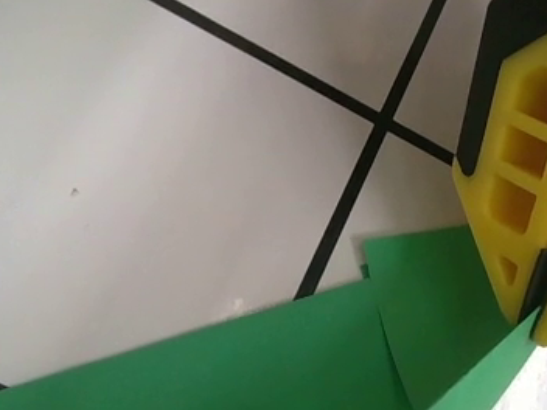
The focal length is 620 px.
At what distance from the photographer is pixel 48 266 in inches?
5.52

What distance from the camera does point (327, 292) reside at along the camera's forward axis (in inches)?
5.86

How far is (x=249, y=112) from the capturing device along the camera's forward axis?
0.160 m

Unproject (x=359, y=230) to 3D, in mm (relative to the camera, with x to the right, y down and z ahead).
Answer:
(22, 7, 156)

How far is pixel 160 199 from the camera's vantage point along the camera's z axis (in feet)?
0.490

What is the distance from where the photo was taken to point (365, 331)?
0.147m

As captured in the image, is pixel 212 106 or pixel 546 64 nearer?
pixel 546 64

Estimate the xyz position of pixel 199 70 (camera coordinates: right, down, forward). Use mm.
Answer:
(-18, -34, 161)

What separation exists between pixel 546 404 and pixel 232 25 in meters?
0.129

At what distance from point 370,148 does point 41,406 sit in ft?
0.322

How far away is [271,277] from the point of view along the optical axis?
5.82 inches

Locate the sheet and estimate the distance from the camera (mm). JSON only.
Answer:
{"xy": [176, 395], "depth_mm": 136}

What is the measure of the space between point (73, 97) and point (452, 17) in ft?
0.357

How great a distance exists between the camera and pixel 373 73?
0.560 feet

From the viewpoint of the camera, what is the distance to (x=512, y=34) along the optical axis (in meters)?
0.113

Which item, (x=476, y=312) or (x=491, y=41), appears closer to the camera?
(x=491, y=41)

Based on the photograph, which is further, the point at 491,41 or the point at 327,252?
the point at 327,252
